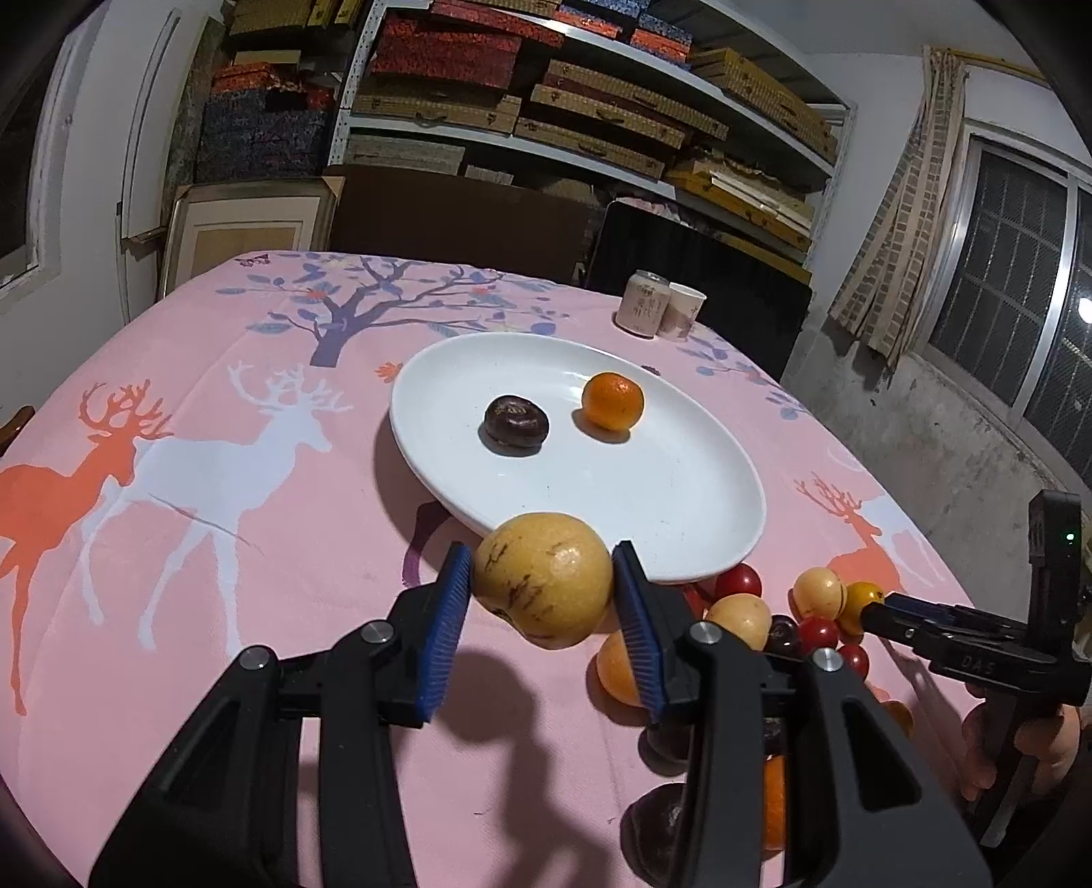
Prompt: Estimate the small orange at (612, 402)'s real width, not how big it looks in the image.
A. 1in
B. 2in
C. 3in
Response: B

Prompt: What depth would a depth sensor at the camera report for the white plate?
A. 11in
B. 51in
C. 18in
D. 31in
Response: A

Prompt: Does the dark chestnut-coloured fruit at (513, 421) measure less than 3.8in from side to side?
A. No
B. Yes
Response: B

